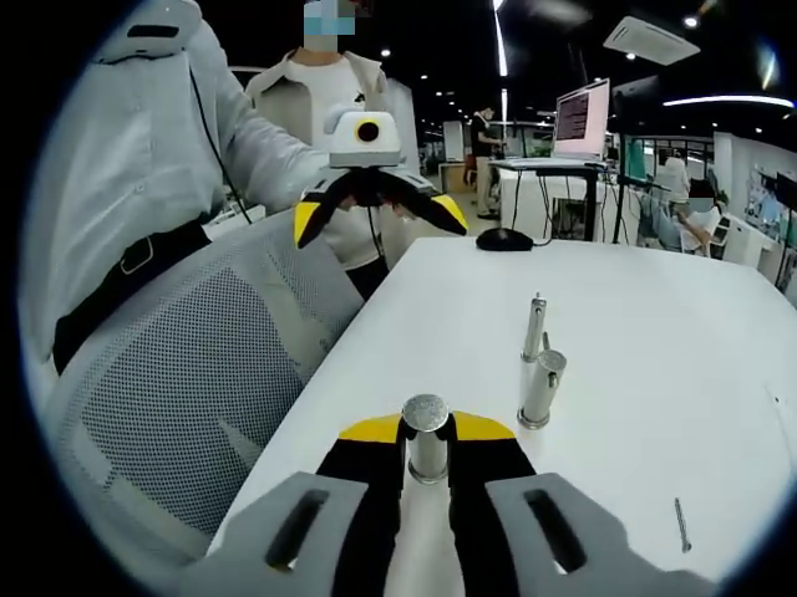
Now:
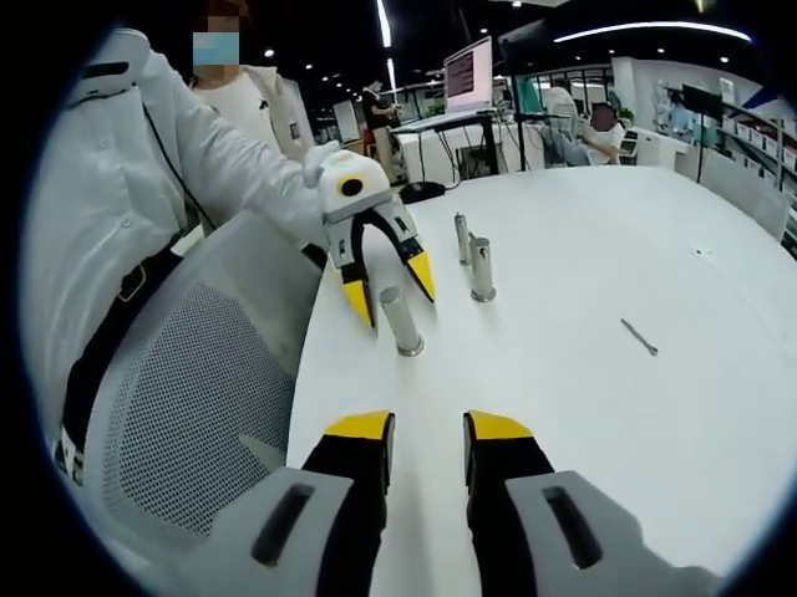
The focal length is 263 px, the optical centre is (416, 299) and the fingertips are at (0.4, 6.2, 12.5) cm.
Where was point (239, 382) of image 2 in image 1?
[240, 374]
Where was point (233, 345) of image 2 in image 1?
[246, 337]
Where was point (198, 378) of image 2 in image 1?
[194, 362]
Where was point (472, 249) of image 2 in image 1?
[542, 363]
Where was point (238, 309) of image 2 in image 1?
[262, 303]
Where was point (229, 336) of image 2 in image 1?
[244, 328]
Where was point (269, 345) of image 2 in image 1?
[288, 345]
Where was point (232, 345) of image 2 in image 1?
[244, 337]
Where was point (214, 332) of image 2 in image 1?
[225, 323]
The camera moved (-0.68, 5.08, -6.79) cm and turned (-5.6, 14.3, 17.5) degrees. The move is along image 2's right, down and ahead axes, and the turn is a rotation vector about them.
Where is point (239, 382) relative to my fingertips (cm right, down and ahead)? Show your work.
Match in image 1: (240, 374)
Lens distortion: too large to triangulate
Depth by eye ≈ 21.1 cm
Right of the camera ≈ -17.8 cm
Down from the camera ≈ 8.4 cm
From the fingertips = (right, down, depth) - fingertips = (-17.8, 8.4, 21.1) - (0.4, 6.2, 12.5) = (-18.2, 2.2, 8.6) cm
Is that point where the fingertips would close? no
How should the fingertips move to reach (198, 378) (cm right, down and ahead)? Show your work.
Match in image 1: (194, 362)
Lens distortion: too large to triangulate
Depth by eye ≈ 17.3 cm
Right of the camera ≈ -20.3 cm
Down from the camera ≈ 7.5 cm
From the fingertips = (right, down, depth) - fingertips = (-20.3, 7.5, 17.3) - (0.4, 6.2, 12.5) = (-20.7, 1.3, 4.8) cm
Is that point where the fingertips would close? no
